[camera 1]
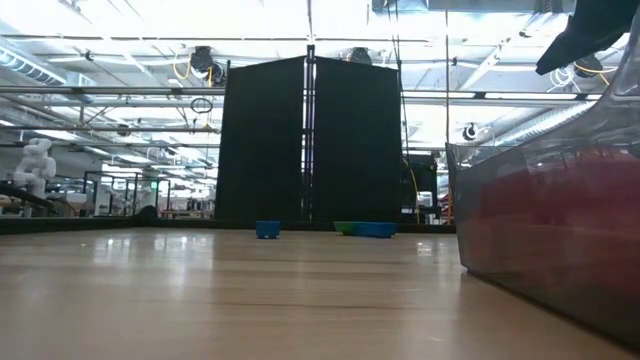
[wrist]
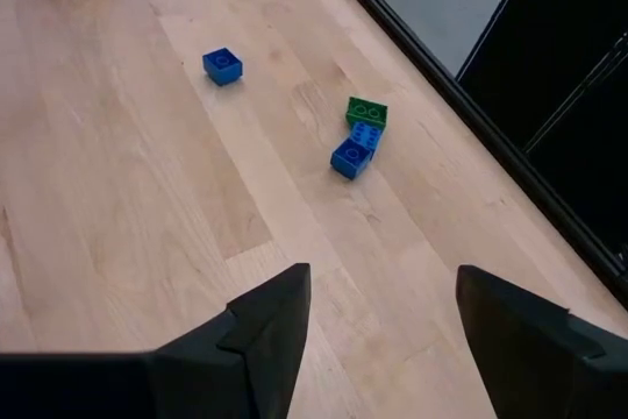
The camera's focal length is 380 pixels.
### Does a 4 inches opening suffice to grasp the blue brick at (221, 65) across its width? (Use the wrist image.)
Yes

